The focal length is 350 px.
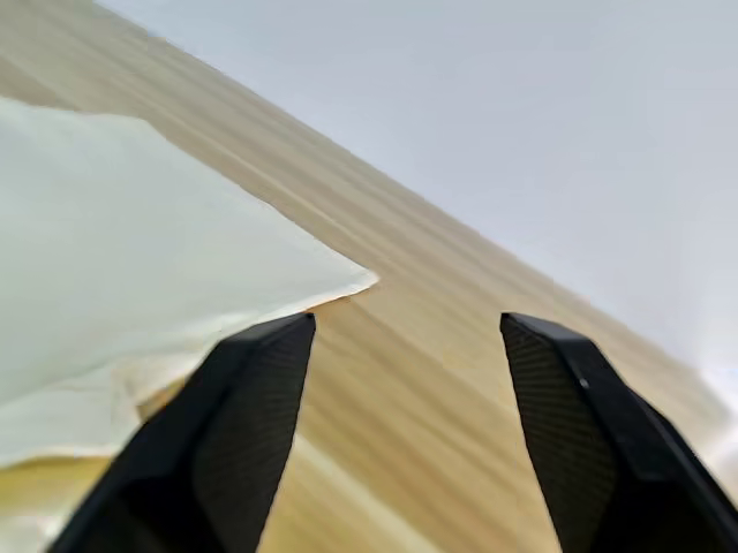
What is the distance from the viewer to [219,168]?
369mm

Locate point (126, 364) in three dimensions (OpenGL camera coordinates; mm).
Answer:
(-138, -38, -194)

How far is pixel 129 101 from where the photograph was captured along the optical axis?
1.295ft

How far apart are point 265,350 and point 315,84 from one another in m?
0.563

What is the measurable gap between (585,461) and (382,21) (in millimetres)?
562

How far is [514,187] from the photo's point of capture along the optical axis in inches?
19.40

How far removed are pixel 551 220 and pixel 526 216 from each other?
1.33 inches

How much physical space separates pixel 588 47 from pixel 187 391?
0.529 metres

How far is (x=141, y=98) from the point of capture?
413 mm

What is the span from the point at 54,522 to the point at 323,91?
0.558m

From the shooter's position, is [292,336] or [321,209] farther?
[321,209]

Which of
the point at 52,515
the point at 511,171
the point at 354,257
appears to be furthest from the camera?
the point at 511,171

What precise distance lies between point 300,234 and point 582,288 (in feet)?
1.374

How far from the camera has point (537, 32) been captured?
16.13 inches

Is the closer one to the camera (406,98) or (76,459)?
(76,459)

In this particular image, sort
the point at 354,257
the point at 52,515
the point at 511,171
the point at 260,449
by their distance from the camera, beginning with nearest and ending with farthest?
the point at 260,449 < the point at 52,515 < the point at 354,257 < the point at 511,171

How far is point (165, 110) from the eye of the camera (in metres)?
0.417

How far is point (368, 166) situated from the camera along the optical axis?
0.551 metres

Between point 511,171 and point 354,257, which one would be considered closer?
point 354,257

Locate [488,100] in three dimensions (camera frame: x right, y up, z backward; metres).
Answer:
(0.149, 0.256, -0.460)

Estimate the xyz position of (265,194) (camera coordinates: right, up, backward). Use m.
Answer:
(-0.116, 0.109, -0.372)

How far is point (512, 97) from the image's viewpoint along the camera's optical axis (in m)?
0.448

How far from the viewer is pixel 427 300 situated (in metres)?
0.350
